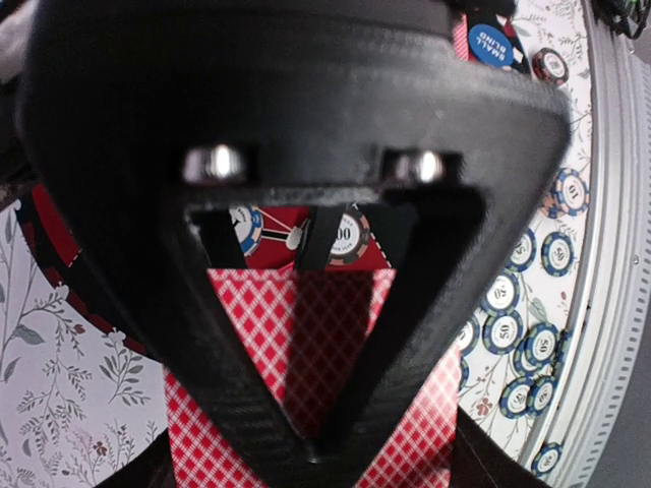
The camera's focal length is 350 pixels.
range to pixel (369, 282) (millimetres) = 69
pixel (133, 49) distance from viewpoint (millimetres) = 26
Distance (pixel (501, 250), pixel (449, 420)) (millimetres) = 47
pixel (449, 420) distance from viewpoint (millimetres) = 68
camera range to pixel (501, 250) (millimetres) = 43
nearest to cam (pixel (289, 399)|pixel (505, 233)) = pixel (505, 233)
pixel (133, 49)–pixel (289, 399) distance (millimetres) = 62
